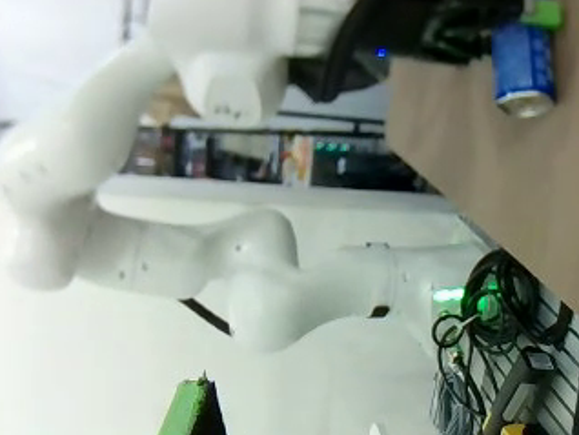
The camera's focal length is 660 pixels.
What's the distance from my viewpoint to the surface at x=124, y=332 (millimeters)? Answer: 1858mm.
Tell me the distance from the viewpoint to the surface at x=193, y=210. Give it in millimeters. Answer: 1830mm.
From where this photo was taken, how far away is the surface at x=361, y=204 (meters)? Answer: 1.979m.
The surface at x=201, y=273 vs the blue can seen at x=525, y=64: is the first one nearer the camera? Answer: No.
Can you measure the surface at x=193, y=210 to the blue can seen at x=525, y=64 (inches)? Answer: 54.5in.
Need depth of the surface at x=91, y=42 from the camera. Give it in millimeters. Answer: 2107mm.
